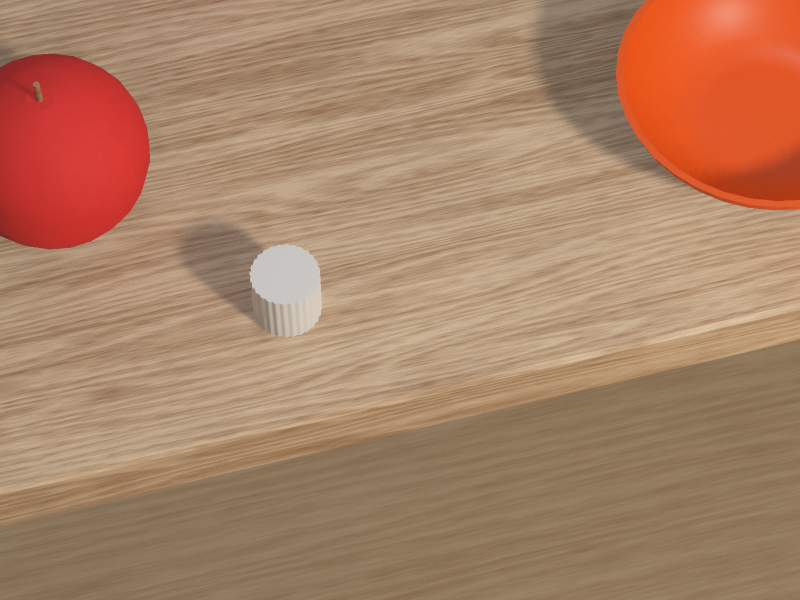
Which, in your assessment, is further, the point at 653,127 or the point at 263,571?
the point at 263,571

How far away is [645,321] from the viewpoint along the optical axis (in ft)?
3.165

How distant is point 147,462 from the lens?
3.073ft

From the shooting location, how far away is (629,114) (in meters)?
0.976

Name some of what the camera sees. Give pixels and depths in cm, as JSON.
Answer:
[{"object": "cap", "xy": [286, 290], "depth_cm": 94.2}]

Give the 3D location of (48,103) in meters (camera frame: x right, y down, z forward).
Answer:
(-0.136, -0.076, 0.931)

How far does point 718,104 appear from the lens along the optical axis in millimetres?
1013

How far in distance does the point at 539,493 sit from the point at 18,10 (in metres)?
0.691

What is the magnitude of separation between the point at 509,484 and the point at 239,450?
0.703m

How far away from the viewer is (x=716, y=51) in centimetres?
102.5

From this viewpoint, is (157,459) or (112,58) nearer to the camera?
(157,459)

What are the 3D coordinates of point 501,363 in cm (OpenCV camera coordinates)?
(4.0, 2.5, 95.5)

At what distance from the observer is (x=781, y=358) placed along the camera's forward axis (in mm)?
1684

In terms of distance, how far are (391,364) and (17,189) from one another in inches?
6.35

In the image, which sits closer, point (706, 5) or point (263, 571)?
point (706, 5)

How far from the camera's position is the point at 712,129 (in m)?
1.007

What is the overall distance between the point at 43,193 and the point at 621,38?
0.871 feet

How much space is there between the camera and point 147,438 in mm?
938
